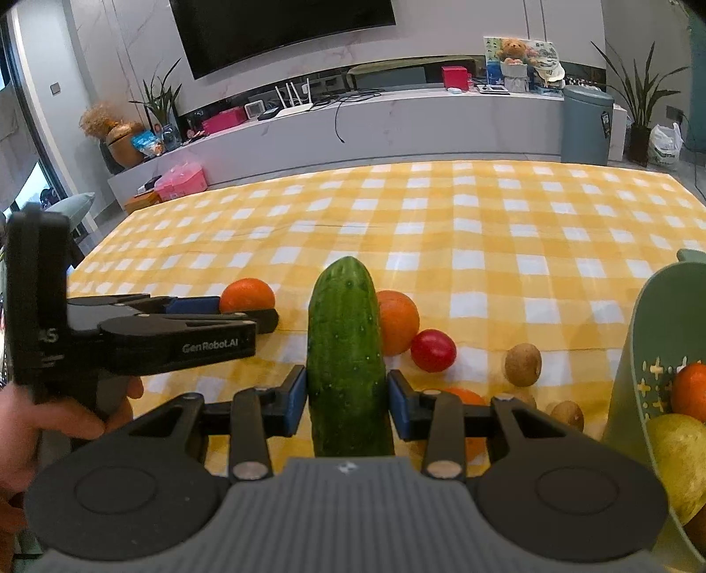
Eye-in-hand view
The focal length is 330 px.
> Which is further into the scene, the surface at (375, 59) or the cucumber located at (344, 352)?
surface at (375, 59)
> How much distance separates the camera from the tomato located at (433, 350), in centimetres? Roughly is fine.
21
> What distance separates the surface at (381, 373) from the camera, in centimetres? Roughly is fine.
13
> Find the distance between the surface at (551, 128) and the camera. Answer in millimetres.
1249
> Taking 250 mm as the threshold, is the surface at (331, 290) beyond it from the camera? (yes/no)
no
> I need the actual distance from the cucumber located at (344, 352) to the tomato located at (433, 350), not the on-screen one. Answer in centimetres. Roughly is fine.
10
